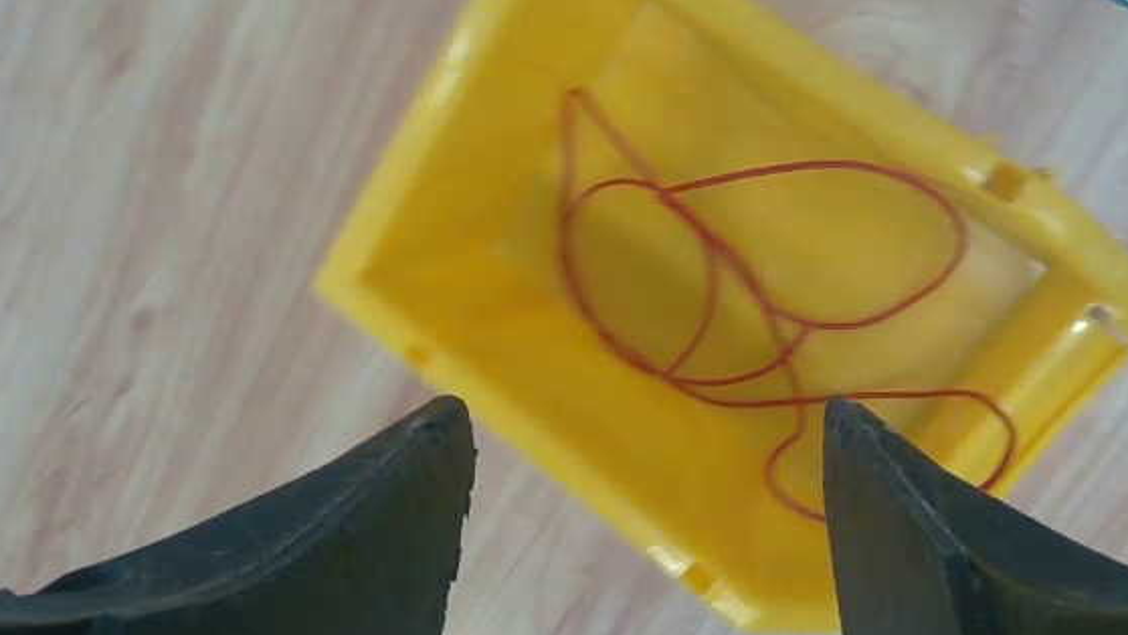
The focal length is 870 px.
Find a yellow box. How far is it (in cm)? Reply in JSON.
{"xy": [617, 65], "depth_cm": 27.0}
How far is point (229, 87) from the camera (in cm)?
31.1
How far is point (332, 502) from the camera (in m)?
0.098
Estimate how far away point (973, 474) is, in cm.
22.0
